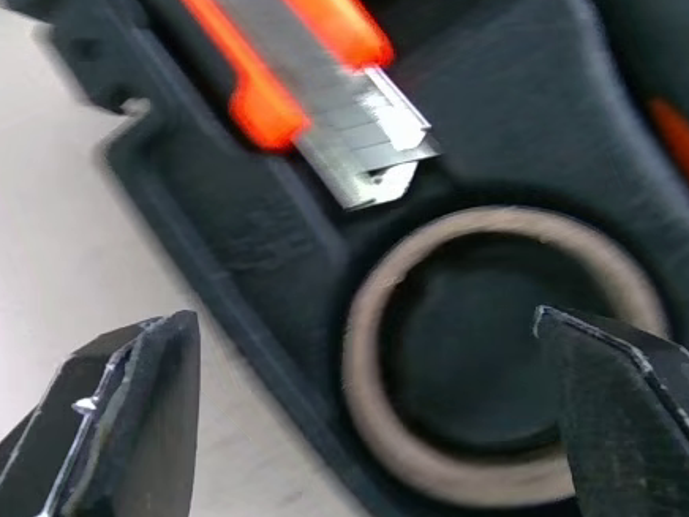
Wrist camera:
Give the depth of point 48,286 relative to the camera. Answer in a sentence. The range from the camera to point 48,286 is 14.8 centimetres.
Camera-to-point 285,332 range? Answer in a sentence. Along the camera's viewing axis, point 285,332 is 11.5 centimetres out.
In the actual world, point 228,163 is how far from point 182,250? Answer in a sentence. From point 228,163 to point 182,250 it is 1.9 centimetres.
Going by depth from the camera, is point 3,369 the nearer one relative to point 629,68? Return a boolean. False
